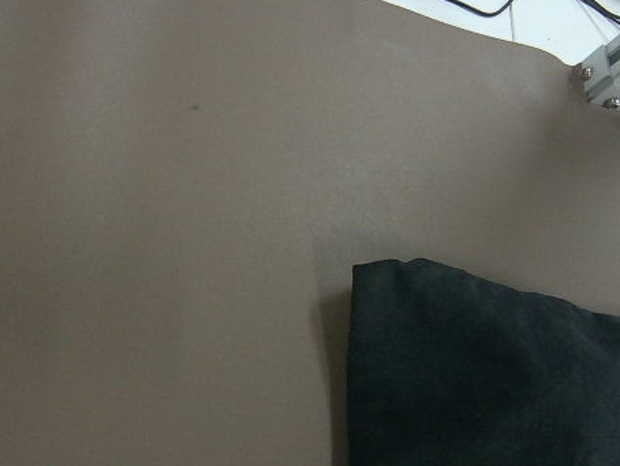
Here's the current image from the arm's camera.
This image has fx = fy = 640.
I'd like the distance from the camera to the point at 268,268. 29.4cm
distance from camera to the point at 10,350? 24.1cm
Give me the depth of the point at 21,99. 28.1cm
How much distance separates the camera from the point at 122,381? 25.2cm
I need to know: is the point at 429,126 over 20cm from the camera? Yep
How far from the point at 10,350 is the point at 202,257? 8.5cm
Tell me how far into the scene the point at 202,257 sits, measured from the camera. 28.4cm
